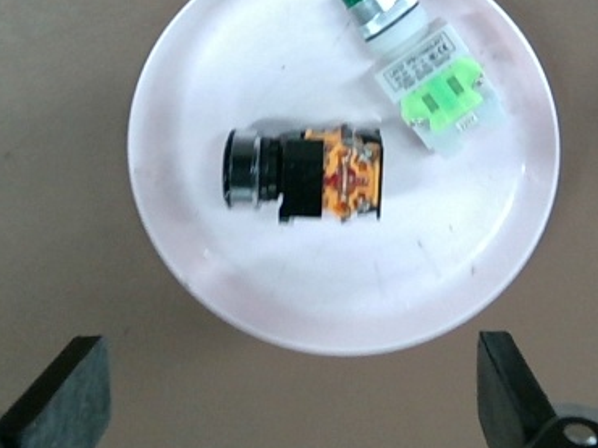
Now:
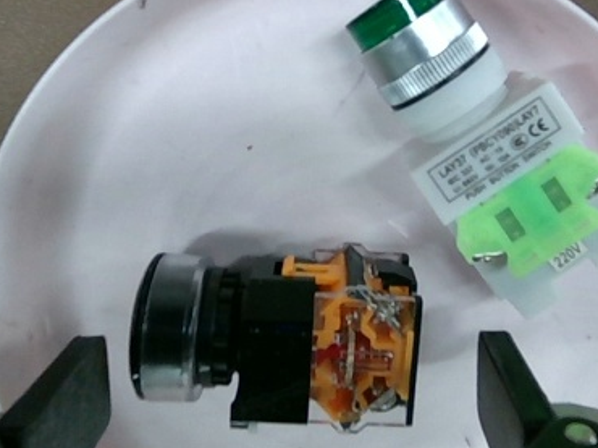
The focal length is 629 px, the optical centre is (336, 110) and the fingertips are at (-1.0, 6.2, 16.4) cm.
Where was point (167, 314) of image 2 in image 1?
[242, 161]
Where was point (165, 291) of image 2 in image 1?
[240, 150]
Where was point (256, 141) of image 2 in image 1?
[287, 63]
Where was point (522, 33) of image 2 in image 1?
out of view
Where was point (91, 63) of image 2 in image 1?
[190, 21]
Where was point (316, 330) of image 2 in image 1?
[324, 166]
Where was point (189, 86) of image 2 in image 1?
[246, 32]
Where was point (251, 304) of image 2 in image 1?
[288, 153]
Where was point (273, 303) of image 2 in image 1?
[301, 151]
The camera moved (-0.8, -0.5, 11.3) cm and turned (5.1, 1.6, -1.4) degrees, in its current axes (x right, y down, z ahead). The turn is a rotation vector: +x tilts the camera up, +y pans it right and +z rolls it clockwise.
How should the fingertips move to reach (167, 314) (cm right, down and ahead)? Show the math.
Match in image 1: (242, 161)
Lens distortion: small
With the camera's turn undone = (242, 161) rotated by (-5.1, -1.6, 1.4) degrees = (221, 216)
Parallax in y = 216 - 314 = -98 px
Pixels from centre = 216 - 110 = 106 px
Depth = (focal length · move down - pixels from centre · move ahead) / parallax = (629 · (-0.5) - 106 · 11.3) / (-98) = (-314.5 - 1197.8) / (-98) = -1512.3 / (-98) = 15.4 cm
Right of the camera = (x - centre x) · depth / focal length = (167 - 336) · 15.4 / 629 = -4.1 cm
Down from the camera = (y - centre y) · depth / focal length = (314 - 110) · 15.4 / 629 = 5.0 cm
Offset = (right, down, depth) - fingertips = (-4.1, 5.0, 15.4) - (-1.0, 6.2, 16.4) = (-3.1, -1.2, -1.0) cm
Between the fingers? maybe
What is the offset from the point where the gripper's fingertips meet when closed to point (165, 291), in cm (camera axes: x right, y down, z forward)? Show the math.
Match in image 1: (240, 150)
Lens distortion: small
With the camera's turn undone = (240, 150) rotated by (-5.1, -1.6, 1.4) degrees = (219, 204)
Parallax in y = 204 - 291 = -87 px
Pixels from centre = 204 - 110 = 94 px
Depth = (focal length · move down - pixels from centre · move ahead) / parallax = (629 · (-0.5) - 94 · 11.3) / (-87) = (-314.5 - 1062.2) / (-87) = -1376.7 / (-87) = 15.8 cm
Right of the camera = (x - centre x) · depth / focal length = (165 - 336) · 15.8 / 629 = -4.3 cm
Down from the camera = (y - centre y) · depth / focal length = (291 - 110) · 15.8 / 629 = 4.5 cm
Offset = (right, down, depth) - fingertips = (-4.3, 4.5, 15.8) - (-1.0, 6.2, 16.4) = (-3.3, -1.7, -0.6) cm
Between the fingers? maybe
